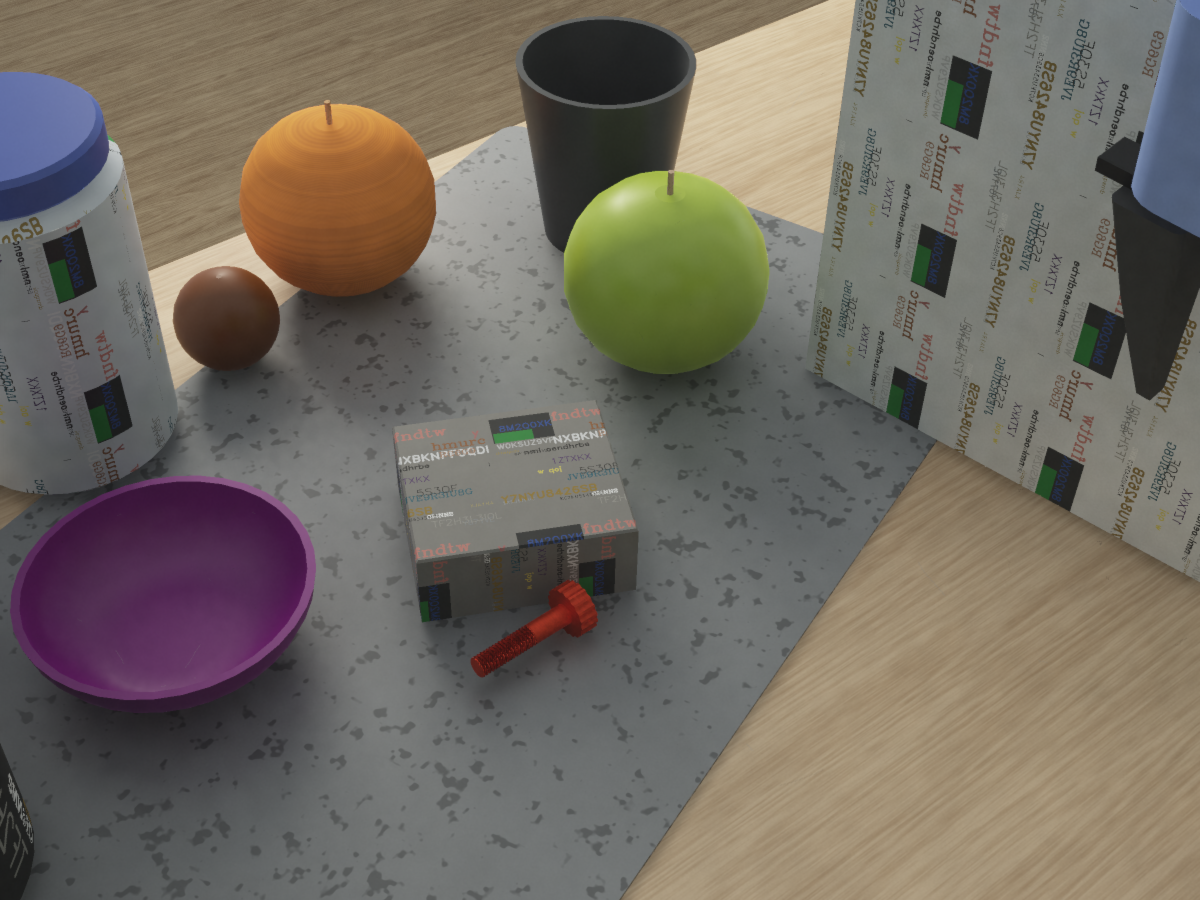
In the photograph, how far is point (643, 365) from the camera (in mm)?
638

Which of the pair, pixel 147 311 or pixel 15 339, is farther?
pixel 147 311

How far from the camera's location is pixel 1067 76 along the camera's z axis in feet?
1.674

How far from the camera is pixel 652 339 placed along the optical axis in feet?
2.038

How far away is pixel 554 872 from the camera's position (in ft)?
1.615

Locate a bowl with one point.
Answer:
(164, 593)

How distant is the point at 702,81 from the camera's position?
83.7 centimetres

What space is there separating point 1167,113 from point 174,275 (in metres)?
0.448

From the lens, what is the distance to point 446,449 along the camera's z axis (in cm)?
58.2

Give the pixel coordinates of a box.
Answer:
[513, 509]

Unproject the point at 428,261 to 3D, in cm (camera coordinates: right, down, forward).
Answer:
(-7.7, -8.5, 71.7)

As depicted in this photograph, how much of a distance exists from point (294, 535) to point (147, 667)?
66mm

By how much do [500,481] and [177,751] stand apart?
0.143 m

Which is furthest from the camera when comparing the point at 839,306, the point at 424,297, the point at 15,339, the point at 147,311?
the point at 424,297

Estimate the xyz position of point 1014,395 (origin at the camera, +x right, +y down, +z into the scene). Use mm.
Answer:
(155, -20, 596)

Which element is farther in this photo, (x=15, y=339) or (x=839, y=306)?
(x=839, y=306)

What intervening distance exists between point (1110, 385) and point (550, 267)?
0.261 m

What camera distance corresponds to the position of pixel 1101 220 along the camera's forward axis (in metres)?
0.530

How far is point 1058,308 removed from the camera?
0.561 m
